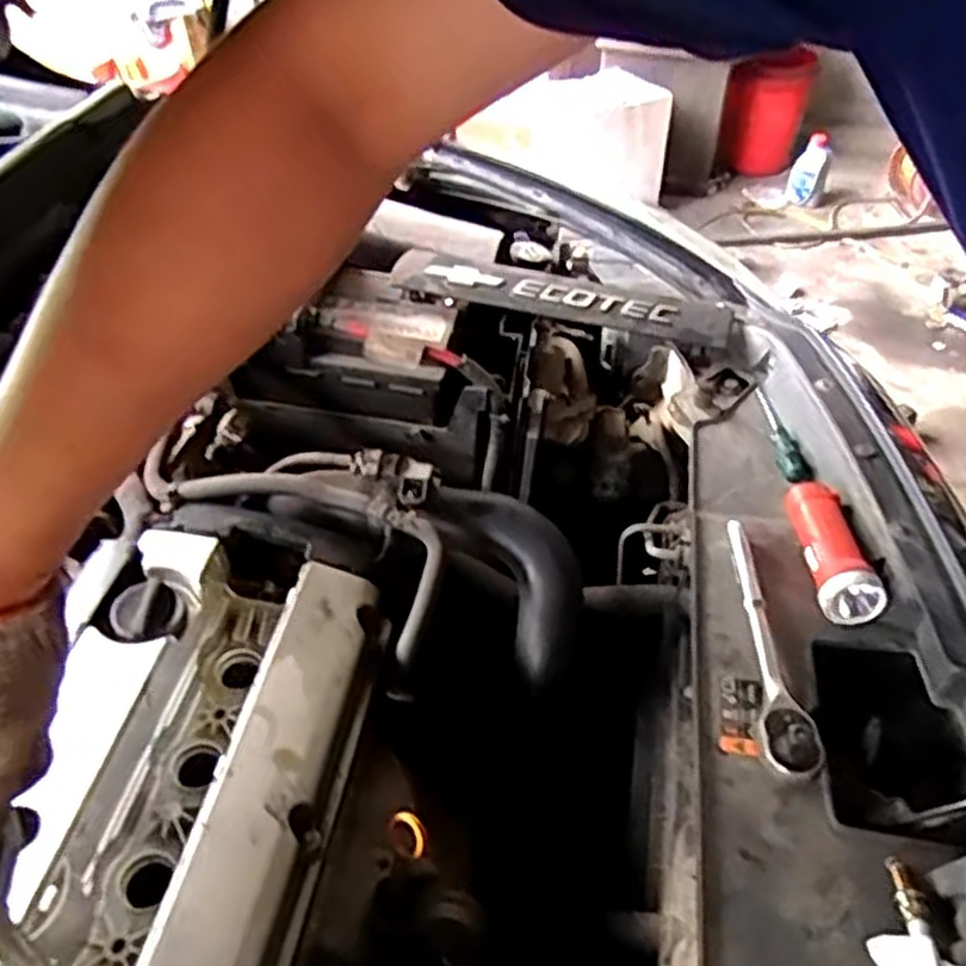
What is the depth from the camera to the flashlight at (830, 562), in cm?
66.4
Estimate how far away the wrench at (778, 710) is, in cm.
60.3
